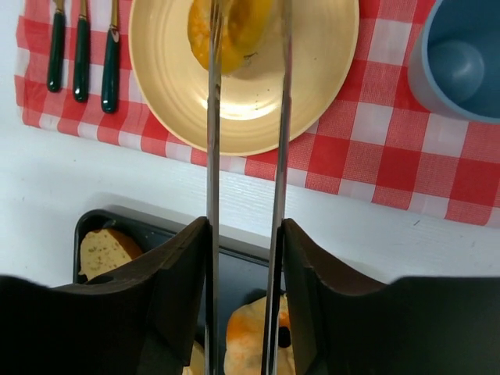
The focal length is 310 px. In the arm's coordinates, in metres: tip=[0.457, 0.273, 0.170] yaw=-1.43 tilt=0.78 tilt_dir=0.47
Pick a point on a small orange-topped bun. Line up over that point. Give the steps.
Small orange-topped bun: pixel (247, 320)
Going straight down, the gripper lands at: (297, 187)
Gap right in the picture ≈ -0.042 m
Gap up in the picture ≈ -0.129 m
Picture right, in the arm's axes = (cos(yaw), sin(yaw)) = (cos(-1.43), sin(-1.43)) = (0.140, -0.990)
Picture up, in the arm's axes = (-sin(yaw), cos(yaw)) = (0.990, 0.140)
Move = gap right × picture right + gap up × picture up = -0.042 × (0.140, -0.990) + (-0.129) × (0.990, 0.140) = (-0.134, 0.024) m
Target = tip + move = (0.457, 0.273) + (-0.134, 0.024) = (0.323, 0.297) m
Length of the move = √((-0.134)² + 0.024²) = 0.136 m
Already lined up (within 0.02 m)? 0.136 ≥ 0.02, so no
